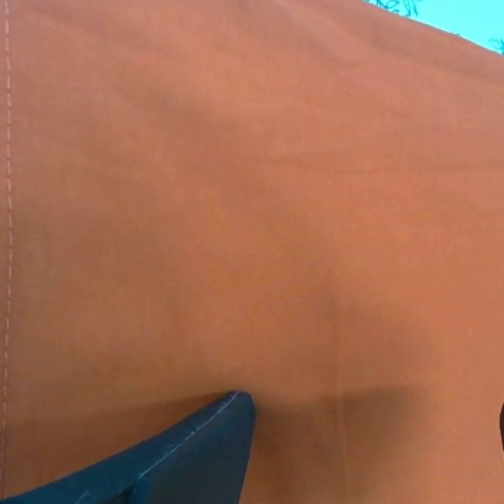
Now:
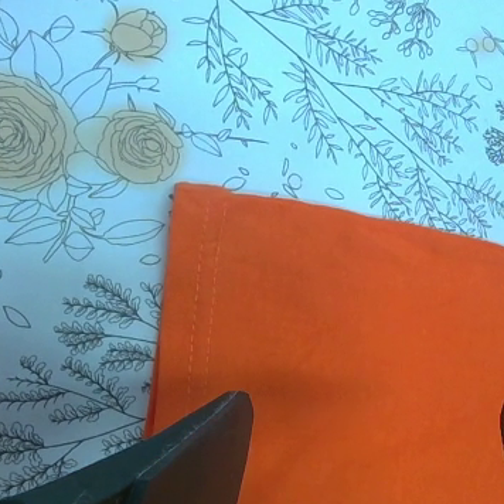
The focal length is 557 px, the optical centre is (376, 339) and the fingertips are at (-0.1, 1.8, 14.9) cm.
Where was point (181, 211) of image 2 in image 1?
out of view
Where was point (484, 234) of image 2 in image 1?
[414, 8]
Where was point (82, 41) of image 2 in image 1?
out of view
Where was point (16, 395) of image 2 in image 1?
out of view
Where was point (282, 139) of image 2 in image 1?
out of view
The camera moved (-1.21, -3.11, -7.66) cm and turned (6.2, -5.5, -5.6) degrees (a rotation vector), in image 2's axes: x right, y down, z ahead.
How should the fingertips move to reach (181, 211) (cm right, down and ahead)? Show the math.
Same point in image 1: out of view, so can't triangulate
Estimated depth ~ 20.1 cm
Right of the camera = (x - centre x) * depth / focal length = (181 - 376) * 20.1 / 557 = -7.0 cm
Down from the camera = (y - centre y) * depth / focal length = (211 - 339) * 20.1 / 557 = -4.6 cm
From the fingertips = (right, down, depth) - fingertips = (-7.0, -4.6, 20.1) - (-0.1, 1.8, 14.9) = (-6.9, -6.4, 5.2) cm
Is that point where the fingertips would close? no
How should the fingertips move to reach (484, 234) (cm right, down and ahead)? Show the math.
Same point in image 1: (414, 8)
Lens distortion: small
Corrected for the turn = (414, 8) rotated by (-6.2, 5.5, 5.6) degrees = (493, 89)
Parallax in y = 89 - 234 = -145 px
Pixels from centre = 89 - 339 = -250 px
Depth = (focal length * move down - pixels from centre * move ahead) / parallax = (557 * (-3.11) - (-250) * (-7.66)) / (-145) = (-1732.27 - 1915) / (-145) = -3647.27 / (-145) = 25.2 cm
Right of the camera = (x - centre x) * depth / focal length = (484 - 376) * 25.2 / 557 = 4.9 cm
Down from the camera = (y - centre y) * depth / focal length = (234 - 339) * 25.2 / 557 = -4.8 cm
From the fingertips = (right, down, depth) - fingertips = (4.9, -4.8, 25.2) - (-0.1, 1.8, 14.9) = (5.0, -6.6, 10.3) cm
Is that point where the fingertips would close? no
